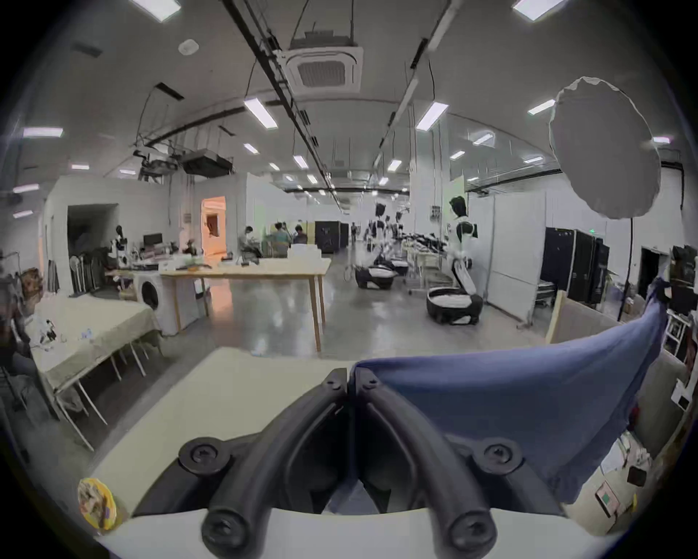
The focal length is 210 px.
the spot at pixel x=380, y=238 z distance from camera (centimetres): 351
the spot at pixel x=225, y=175 z distance from camera (centimetres): 553
the spot at pixel x=418, y=321 z distance from camera (centimetres): 243
the spot at pixel x=379, y=207 z distance from camera (centimetres): 357
the spot at pixel x=285, y=213 z distance from camera (centimetres): 721
the spot at pixel x=181, y=299 z distance from camera (centimetres): 189
